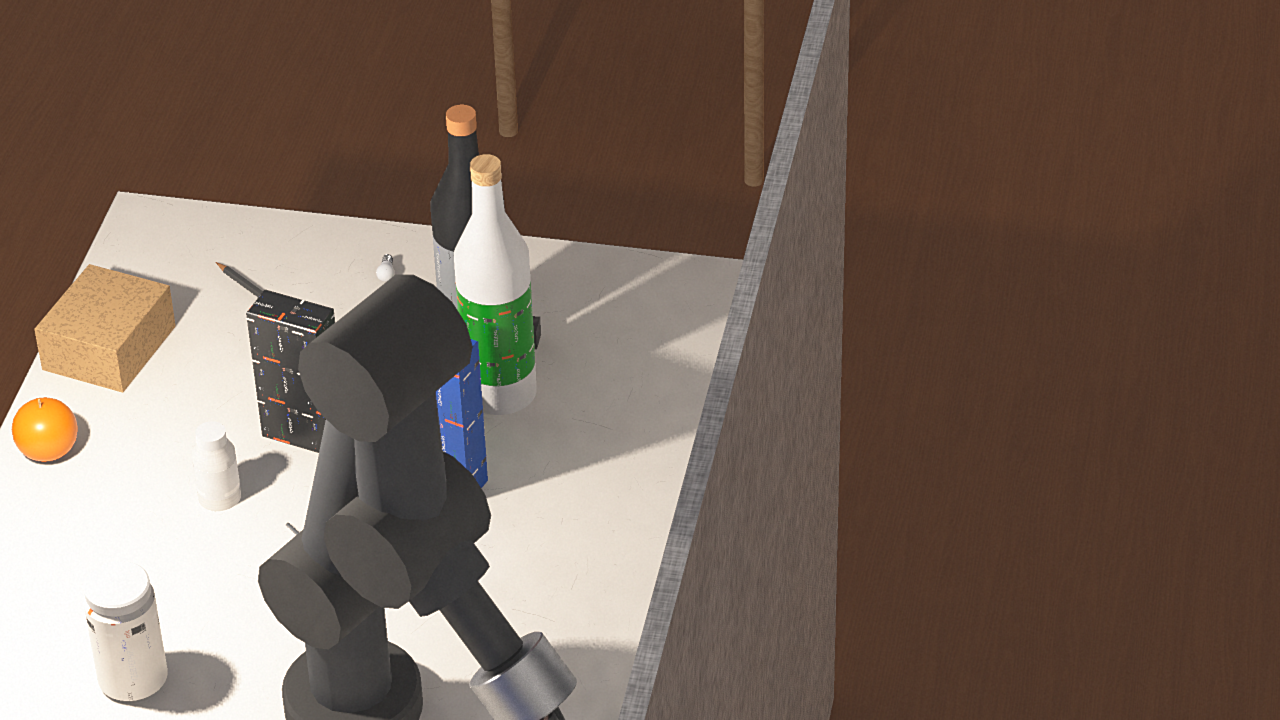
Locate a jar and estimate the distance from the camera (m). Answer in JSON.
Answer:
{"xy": [124, 631], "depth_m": 3.174}

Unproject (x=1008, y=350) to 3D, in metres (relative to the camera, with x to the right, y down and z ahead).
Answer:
(0.501, -0.013, 4.636)

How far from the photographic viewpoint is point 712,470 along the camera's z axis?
2.86 m

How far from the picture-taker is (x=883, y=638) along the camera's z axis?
4.24 m

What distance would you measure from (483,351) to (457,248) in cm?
11.6

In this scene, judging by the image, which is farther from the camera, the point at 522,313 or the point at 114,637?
the point at 522,313

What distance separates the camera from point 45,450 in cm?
346.3

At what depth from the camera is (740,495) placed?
305.8 centimetres

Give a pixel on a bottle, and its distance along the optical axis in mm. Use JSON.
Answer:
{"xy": [496, 294], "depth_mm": 3427}

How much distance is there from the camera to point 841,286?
12.169ft

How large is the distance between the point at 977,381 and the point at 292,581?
5.639 feet

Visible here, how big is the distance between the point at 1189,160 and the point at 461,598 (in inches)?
88.16

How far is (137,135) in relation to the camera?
5.04m

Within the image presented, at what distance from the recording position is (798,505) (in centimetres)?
353.4

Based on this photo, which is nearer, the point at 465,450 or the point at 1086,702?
the point at 465,450

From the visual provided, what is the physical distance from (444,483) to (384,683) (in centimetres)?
31.9

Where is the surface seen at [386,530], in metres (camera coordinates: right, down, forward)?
(-0.217, 0.146, 2.915)

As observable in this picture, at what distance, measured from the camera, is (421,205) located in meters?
4.90
